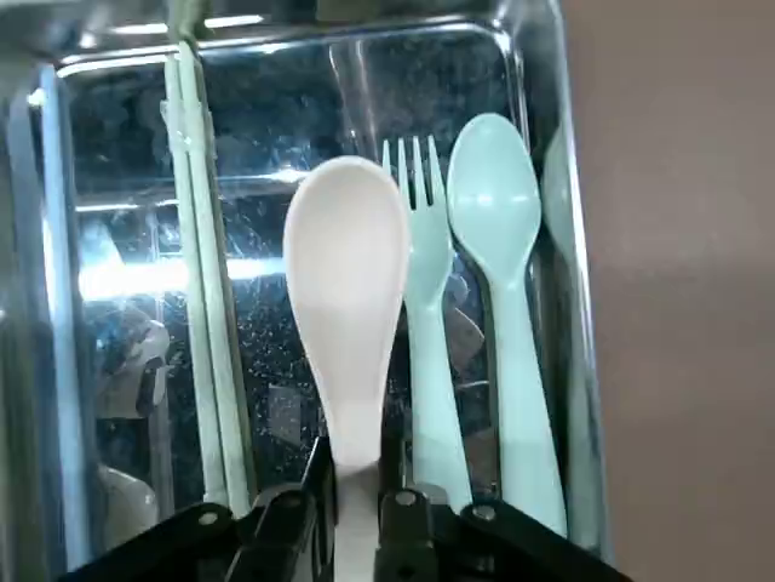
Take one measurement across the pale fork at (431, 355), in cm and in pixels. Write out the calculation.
True size ≈ 12.6 cm
Edges: (415, 137), (442, 488)
Size in the image = √((442 - 415)² + (488 - 137)²) = 352 px
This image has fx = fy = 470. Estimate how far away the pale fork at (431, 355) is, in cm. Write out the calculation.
Depth = focal length · true size / size in the image = 470 · 12.6 / 352 = 16.8 cm
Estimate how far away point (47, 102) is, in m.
0.18
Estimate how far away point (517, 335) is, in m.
0.17
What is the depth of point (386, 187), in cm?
13.7
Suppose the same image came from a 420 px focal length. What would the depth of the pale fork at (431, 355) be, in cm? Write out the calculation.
Depth = focal length · true size / size in the image = 420 · 12.6 / 352 = 15.0 cm
